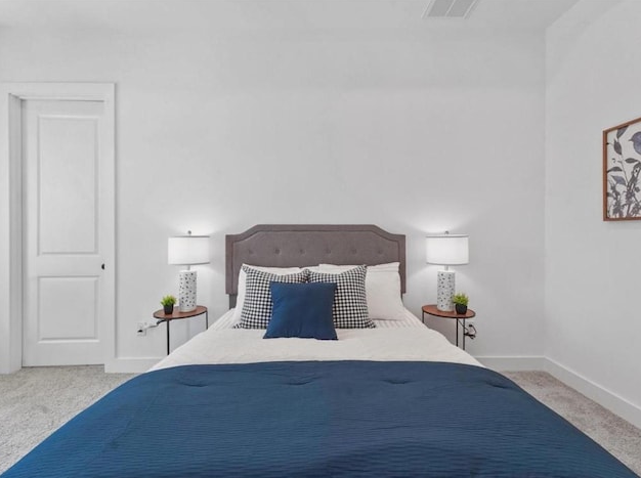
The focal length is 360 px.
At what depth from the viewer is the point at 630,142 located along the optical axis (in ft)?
7.00

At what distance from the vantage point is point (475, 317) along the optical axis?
114 inches

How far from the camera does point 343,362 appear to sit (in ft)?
4.97

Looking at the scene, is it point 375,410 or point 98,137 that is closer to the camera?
point 375,410

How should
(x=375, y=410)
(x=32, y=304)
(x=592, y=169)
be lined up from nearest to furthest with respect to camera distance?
(x=375, y=410) → (x=592, y=169) → (x=32, y=304)

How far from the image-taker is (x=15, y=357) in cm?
287

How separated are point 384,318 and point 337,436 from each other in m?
1.47

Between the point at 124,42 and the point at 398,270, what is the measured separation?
2.81m

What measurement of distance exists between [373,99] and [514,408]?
2411mm

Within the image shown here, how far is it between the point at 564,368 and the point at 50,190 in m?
4.26

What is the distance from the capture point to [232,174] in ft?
9.39

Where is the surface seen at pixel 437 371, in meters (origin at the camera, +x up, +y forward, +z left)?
(-0.52, 1.39, -0.46)

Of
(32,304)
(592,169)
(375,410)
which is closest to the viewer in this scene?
(375,410)

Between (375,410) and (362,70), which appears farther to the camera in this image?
(362,70)

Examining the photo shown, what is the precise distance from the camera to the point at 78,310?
2950 millimetres

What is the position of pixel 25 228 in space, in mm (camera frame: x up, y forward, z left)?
(83, 2923, 2402)

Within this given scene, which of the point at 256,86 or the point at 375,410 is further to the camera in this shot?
the point at 256,86

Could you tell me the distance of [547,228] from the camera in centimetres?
287

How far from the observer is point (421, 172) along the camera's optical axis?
9.44ft

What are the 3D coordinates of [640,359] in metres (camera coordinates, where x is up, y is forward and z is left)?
(-0.70, 2.07, -1.87)

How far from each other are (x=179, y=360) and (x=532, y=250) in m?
2.73

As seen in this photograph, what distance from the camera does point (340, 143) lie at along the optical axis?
113 inches

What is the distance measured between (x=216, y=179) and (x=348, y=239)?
1.15m
